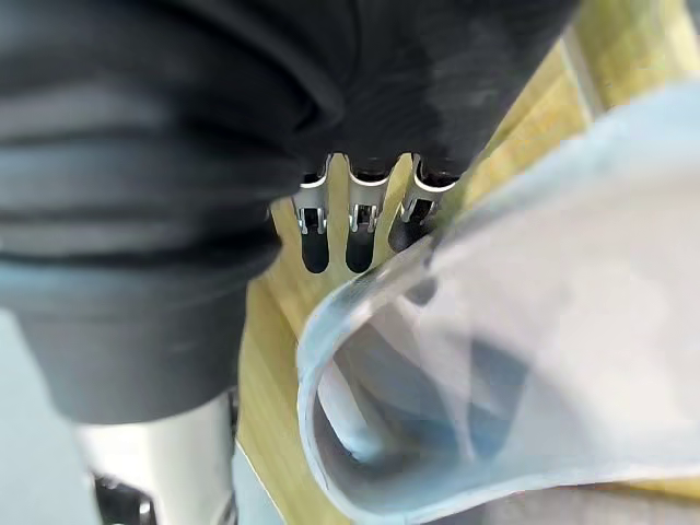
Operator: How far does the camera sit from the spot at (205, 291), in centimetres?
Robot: 4.9 centimetres.
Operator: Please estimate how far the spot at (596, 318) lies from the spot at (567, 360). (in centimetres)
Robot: 2.2 centimetres.
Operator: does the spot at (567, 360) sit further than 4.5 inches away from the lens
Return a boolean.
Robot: True
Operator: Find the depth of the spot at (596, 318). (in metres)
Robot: 0.135 metres.
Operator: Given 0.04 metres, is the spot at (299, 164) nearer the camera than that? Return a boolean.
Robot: False
